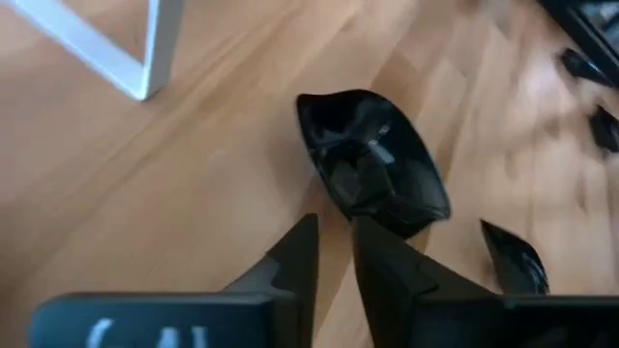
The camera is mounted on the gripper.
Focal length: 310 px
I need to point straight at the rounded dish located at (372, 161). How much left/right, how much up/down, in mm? 23 millimetres right and 5 millimetres up, then it's aligned.
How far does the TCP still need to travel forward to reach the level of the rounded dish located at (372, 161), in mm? The rounded dish located at (372, 161) is 66 millimetres ahead.
